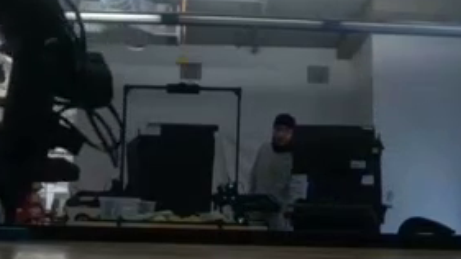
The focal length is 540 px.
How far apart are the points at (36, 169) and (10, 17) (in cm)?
18.6
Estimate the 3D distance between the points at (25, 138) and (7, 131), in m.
0.02
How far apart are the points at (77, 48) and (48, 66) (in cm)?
4.8
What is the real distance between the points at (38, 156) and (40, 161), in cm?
1.4
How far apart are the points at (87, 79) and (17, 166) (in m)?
0.14
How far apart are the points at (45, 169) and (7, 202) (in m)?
0.11
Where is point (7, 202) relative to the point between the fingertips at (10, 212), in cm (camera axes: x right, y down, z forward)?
0.3, -1.4, -1.9
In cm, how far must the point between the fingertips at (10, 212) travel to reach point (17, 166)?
7.6
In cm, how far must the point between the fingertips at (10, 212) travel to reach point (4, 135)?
11.0
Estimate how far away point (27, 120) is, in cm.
64.5
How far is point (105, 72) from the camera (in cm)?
71.3
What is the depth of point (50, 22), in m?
0.64
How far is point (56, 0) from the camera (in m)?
0.65
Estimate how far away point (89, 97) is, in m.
0.70
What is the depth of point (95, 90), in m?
0.70
